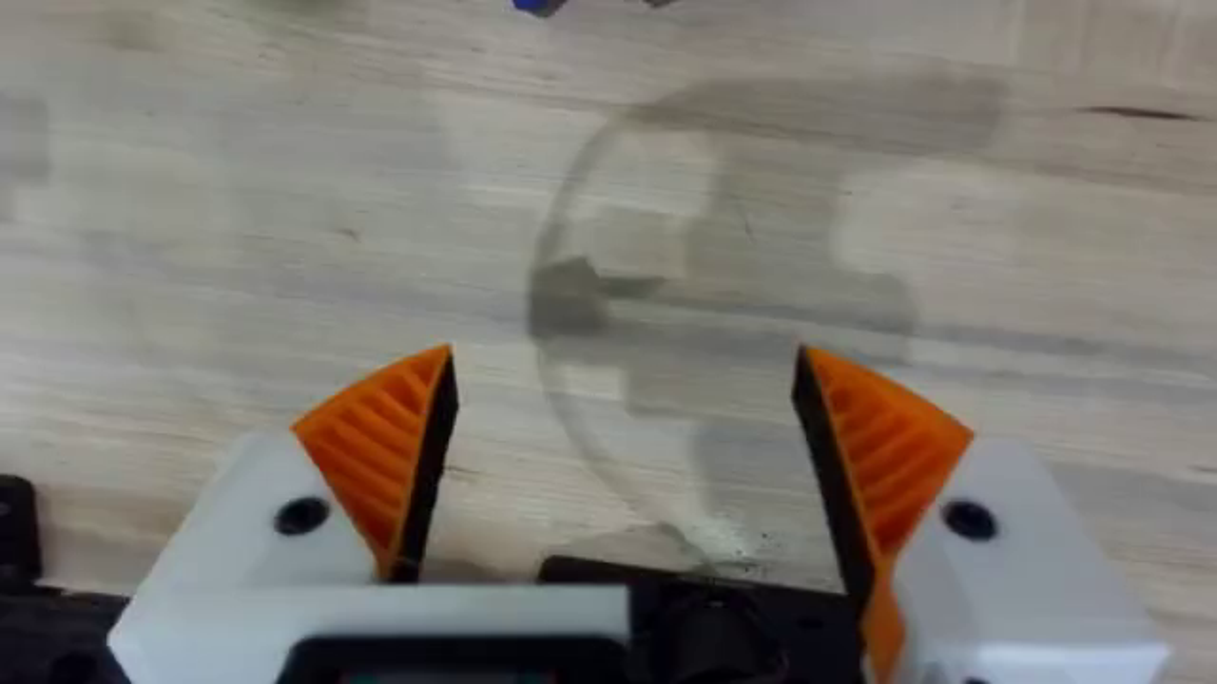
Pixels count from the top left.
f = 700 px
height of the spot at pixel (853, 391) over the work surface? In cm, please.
23.2
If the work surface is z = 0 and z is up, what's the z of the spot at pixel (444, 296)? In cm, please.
0.0
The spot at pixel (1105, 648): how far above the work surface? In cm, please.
28.5
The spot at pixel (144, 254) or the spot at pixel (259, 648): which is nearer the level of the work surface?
spot at pixel (144, 254)
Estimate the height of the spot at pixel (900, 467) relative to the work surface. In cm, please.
25.1
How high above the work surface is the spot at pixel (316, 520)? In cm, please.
26.9
